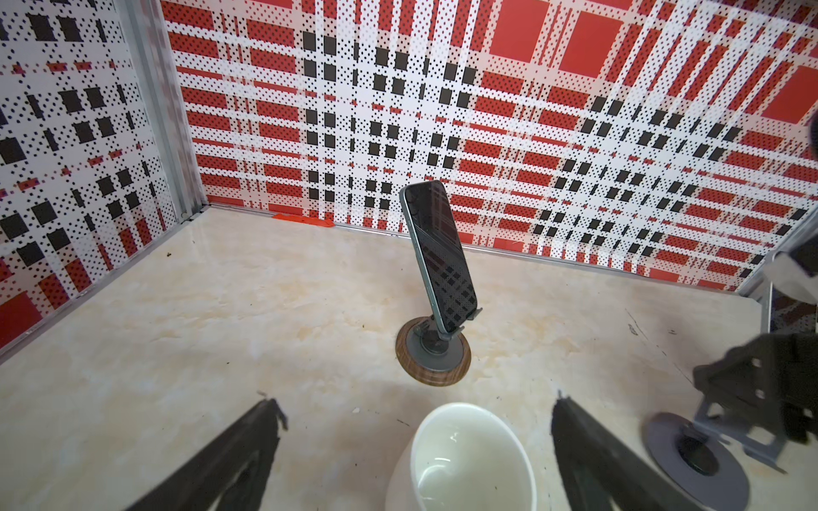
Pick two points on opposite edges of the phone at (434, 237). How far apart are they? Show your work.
Real size ≈ 14.6 cm
Endpoints: (419, 183), (460, 325)
Size in pixels = √((460 − 419)² + (325 − 183)²) = 148 px
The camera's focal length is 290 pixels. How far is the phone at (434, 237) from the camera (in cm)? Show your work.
Depth = focal length × real size ÷ size in pixels = 290 × 14.6 ÷ 148 = 28.6 cm
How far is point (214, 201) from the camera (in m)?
0.572
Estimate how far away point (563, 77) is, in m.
0.461
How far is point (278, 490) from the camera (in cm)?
22.5
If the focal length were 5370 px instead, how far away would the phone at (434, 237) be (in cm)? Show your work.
Depth = focal length × real size ÷ size in pixels = 5370 × 14.6 ÷ 148 = 529.7 cm
